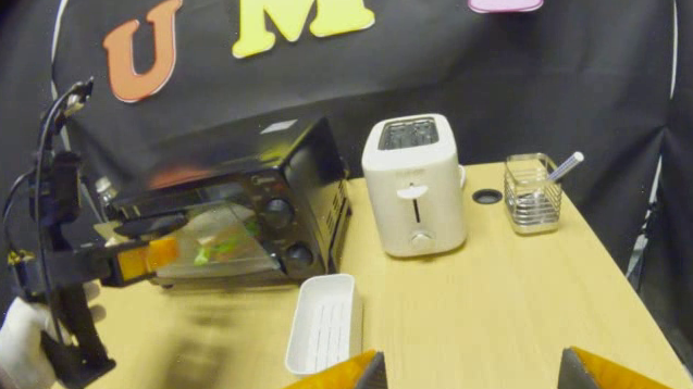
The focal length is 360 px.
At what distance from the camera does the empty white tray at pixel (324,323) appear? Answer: 38.9cm
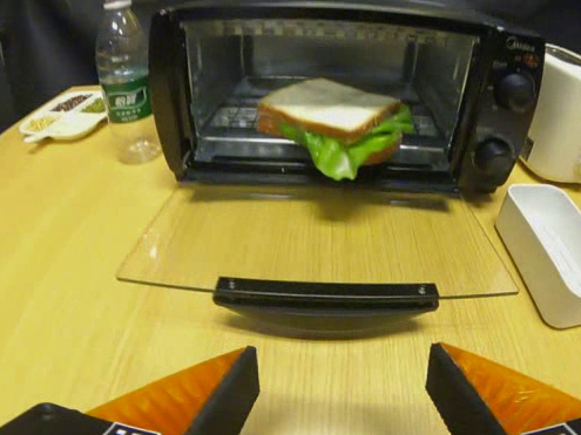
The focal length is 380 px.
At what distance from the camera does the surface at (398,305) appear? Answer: 20.8cm
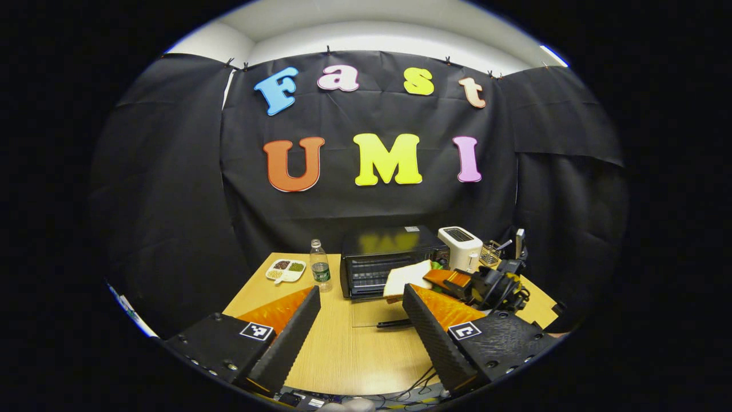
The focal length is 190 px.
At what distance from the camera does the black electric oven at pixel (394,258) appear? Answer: 47.2cm
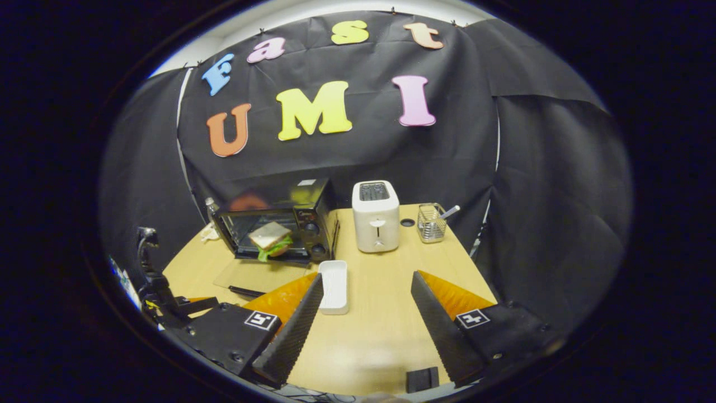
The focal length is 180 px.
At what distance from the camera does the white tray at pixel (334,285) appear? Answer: 38.8cm
